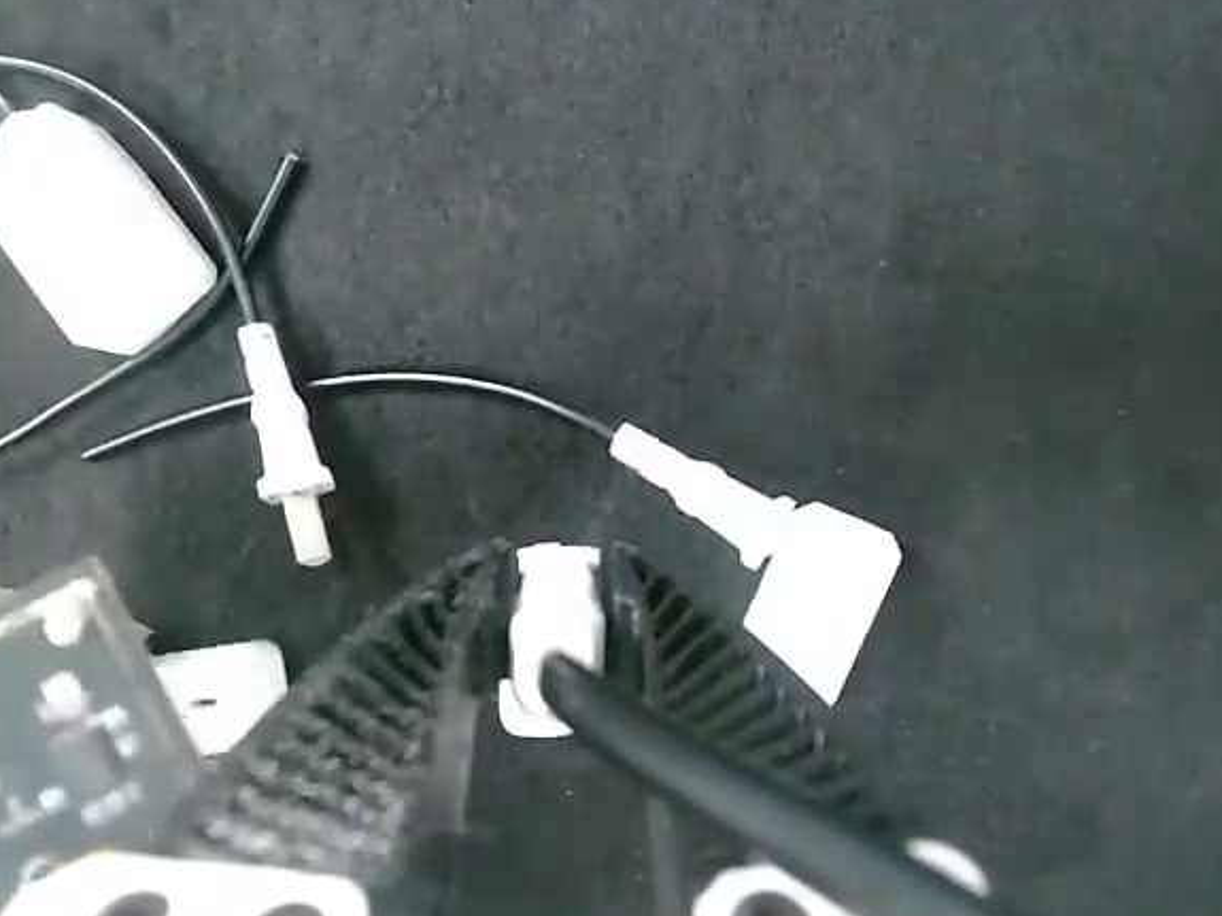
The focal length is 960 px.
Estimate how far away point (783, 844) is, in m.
0.080
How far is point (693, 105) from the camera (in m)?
0.198
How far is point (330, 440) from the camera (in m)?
0.216
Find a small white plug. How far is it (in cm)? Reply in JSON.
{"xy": [555, 628], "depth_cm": 12.0}
